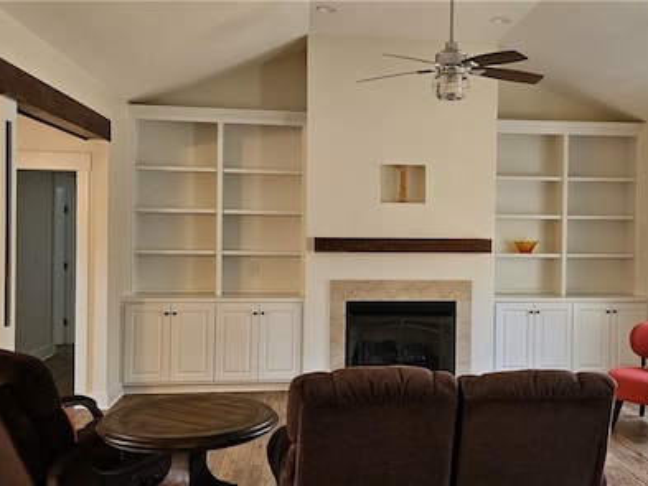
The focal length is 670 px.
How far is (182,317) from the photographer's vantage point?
610 centimetres

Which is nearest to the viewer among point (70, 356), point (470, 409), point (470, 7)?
point (470, 409)

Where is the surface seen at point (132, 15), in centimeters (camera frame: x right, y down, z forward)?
(-117, -140, 429)

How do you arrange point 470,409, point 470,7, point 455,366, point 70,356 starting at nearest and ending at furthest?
1. point 470,409
2. point 470,7
3. point 455,366
4. point 70,356

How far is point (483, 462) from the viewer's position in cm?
263

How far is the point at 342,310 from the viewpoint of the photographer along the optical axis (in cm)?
591

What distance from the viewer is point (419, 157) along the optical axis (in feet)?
19.4

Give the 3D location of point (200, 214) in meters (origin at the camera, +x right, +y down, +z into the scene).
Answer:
(-1.18, -0.27, 6.64)

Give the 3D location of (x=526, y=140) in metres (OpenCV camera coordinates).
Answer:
(2.09, -1.06, 6.76)

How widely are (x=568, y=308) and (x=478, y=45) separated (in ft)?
8.49

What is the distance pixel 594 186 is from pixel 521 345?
1901 millimetres

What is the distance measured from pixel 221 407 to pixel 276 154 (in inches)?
148

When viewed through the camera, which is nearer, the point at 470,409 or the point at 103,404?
the point at 470,409

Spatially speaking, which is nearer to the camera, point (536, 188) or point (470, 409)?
point (470, 409)

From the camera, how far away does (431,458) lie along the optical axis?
261 centimetres

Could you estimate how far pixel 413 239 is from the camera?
5844 millimetres

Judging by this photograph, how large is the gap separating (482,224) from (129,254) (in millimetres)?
3212

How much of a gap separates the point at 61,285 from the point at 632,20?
22.9ft

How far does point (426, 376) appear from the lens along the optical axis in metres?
2.56

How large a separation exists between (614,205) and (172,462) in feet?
17.7

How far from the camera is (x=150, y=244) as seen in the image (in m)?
6.64

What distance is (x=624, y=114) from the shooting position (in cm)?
641
